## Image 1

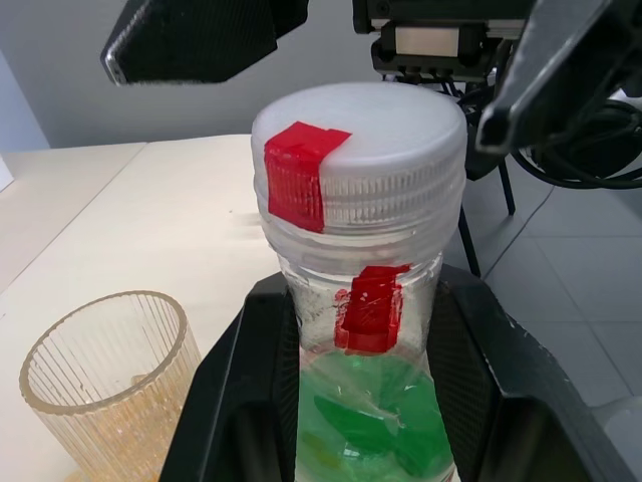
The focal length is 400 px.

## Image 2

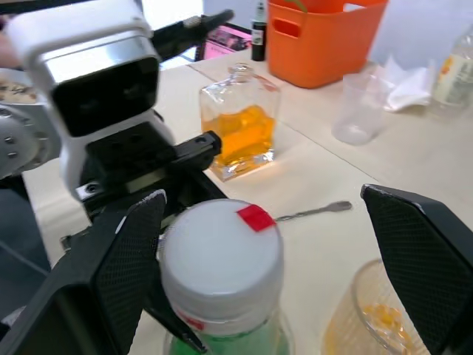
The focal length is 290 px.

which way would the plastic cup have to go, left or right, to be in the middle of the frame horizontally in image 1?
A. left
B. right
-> B
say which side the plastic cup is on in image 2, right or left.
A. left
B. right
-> B
